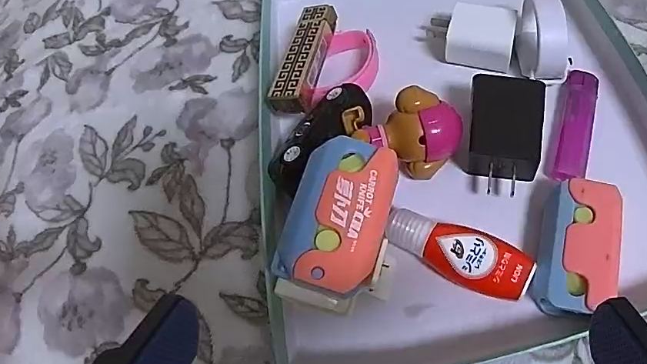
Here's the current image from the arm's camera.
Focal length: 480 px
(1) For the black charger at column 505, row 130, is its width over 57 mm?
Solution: no
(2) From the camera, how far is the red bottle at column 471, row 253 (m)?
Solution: 0.214 m
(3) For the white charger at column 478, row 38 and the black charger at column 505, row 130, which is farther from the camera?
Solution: the white charger
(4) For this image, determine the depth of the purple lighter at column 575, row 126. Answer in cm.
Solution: 26.0 cm
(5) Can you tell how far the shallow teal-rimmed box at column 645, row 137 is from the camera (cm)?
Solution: 26.3 cm
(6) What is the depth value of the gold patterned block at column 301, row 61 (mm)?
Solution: 268 mm
